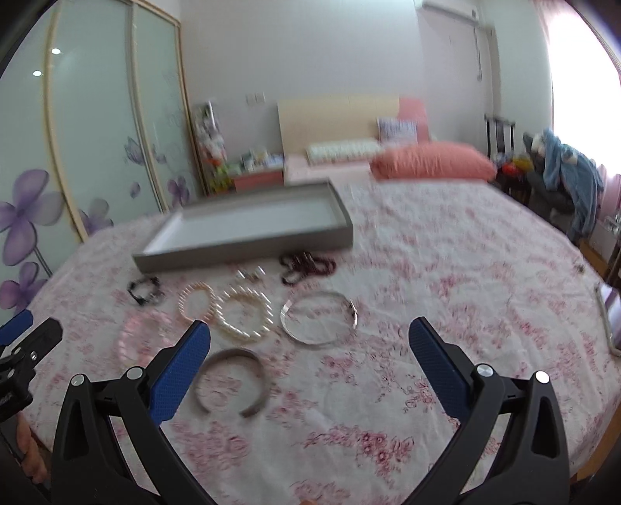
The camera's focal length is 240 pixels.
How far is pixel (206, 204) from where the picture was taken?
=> about 46.1 centimeters
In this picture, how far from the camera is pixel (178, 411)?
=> about 13.7 centimeters
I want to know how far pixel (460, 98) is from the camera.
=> about 188.5 centimeters
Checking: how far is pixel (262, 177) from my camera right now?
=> about 197.6 centimeters
